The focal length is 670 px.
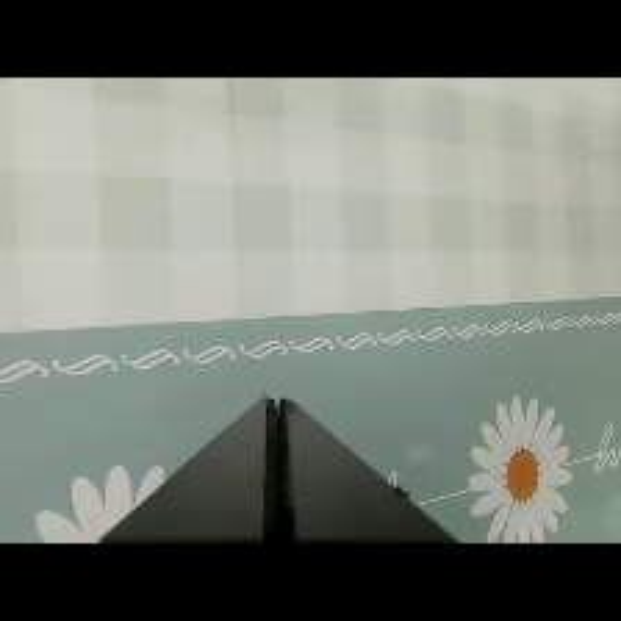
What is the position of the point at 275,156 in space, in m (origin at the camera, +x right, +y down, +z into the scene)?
(-0.008, -0.098, 0.395)

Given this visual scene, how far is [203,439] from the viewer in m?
0.363

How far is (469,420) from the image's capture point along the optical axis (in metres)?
0.476

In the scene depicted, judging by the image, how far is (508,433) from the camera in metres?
0.498

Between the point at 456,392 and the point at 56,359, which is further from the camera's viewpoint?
the point at 456,392

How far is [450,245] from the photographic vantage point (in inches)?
18.56

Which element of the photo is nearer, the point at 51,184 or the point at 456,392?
the point at 51,184

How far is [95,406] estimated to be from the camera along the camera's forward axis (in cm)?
33.2

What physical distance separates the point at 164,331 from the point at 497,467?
0.909ft

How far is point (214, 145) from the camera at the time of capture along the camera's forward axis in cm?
37.3

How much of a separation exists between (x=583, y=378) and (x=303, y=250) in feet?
0.950

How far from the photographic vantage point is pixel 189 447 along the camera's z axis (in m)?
0.359

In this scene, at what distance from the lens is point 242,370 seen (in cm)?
37.8

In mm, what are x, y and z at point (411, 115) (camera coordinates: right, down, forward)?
(83, -141, 454)

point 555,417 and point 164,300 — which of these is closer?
point 164,300

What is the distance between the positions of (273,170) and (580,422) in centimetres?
33.8

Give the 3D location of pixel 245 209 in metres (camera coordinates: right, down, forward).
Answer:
(-0.025, -0.064, 0.383)

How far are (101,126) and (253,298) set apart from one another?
0.403 feet

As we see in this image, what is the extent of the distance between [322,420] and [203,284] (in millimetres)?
112

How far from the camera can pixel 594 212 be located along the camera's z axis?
566 millimetres

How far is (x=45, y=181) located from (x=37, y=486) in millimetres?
147
